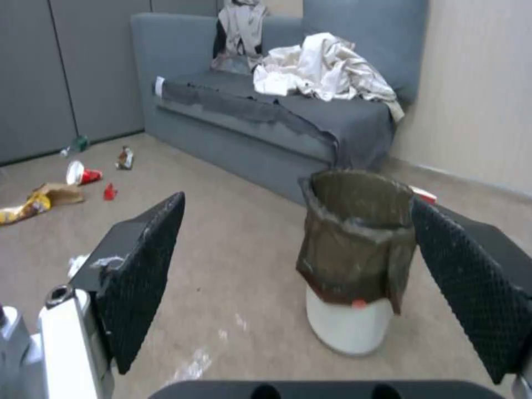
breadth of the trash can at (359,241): 22 centimetres
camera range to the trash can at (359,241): 46 centimetres
